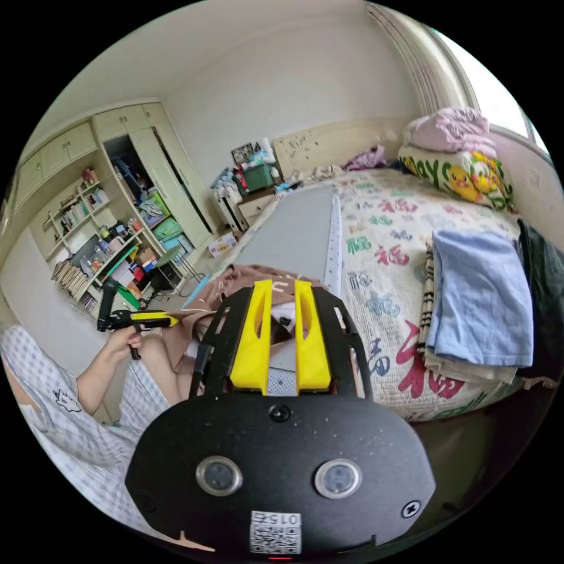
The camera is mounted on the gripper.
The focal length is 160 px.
From the viewpoint of this photo, the spot at (273, 232) is 988 mm away.
The spot at (225, 362) has a depth from the camera of 65 mm.
From the look of it, the spot at (362, 231) is 686 mm from the camera.
As the crow flies, the spot at (179, 211) to the spot at (362, 231) is 2740 mm.
The camera's distance to the spot at (346, 168) comes out to 1690 mm.
The spot at (273, 232) and the spot at (390, 386) sit about 945 mm from each other.
The z-distance from the camera to the spot at (191, 241) is 2509 mm.
